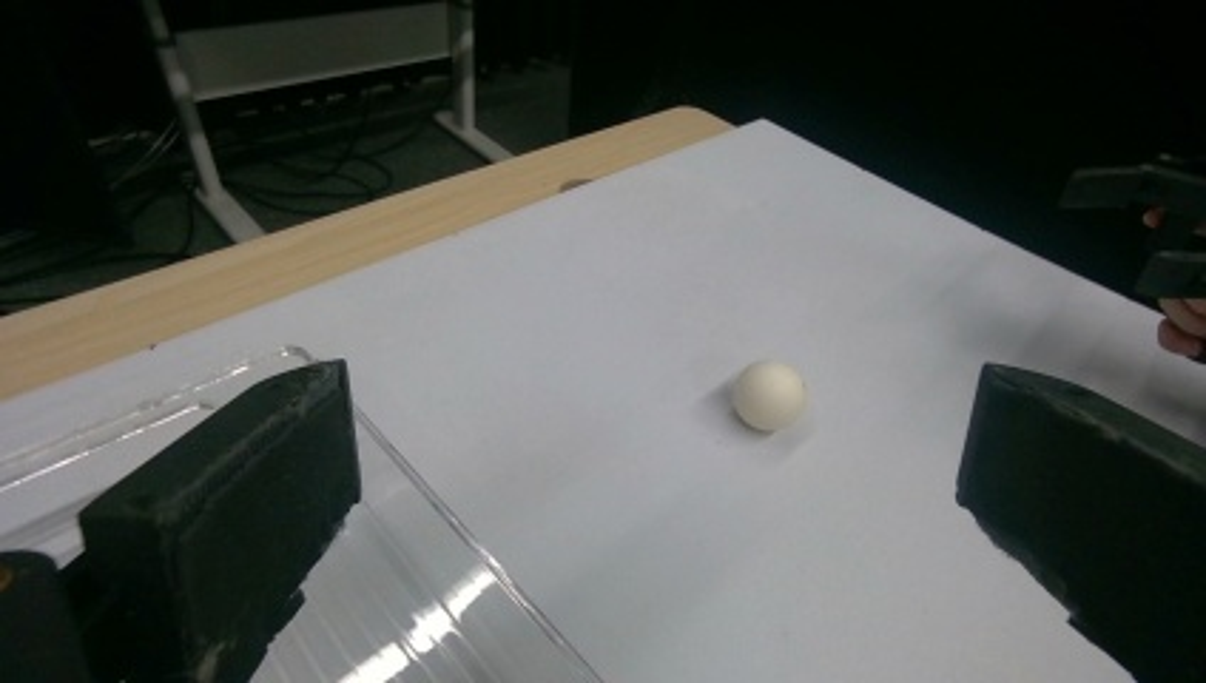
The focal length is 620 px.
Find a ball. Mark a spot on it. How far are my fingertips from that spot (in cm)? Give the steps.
Where the fingertips would meet: pixel (655, 382), depth ≈ 11.4 cm
Ball: pixel (769, 394), depth ≈ 33.8 cm
Forward = object depth − fingertip depth = 33.8 − 11.4 = 22.4 cm
Right of the fingertips ≈ 8.1 cm
Down from the fingertips ≈ 2.1 cm
Straight-line distance = √(forward² + right² + down²) = √(22.4² + 8.1² + 2.1²) = 23.9 cm
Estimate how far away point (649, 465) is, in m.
0.336
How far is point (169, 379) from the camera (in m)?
0.335
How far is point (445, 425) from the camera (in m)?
0.338
